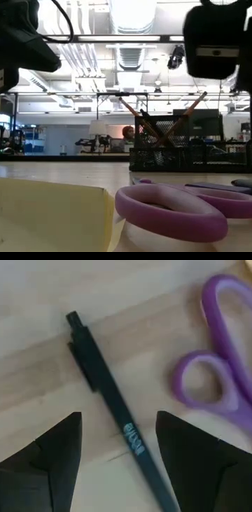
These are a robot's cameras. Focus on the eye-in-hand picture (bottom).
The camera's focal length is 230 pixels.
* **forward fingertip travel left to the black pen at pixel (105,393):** 22 millimeters
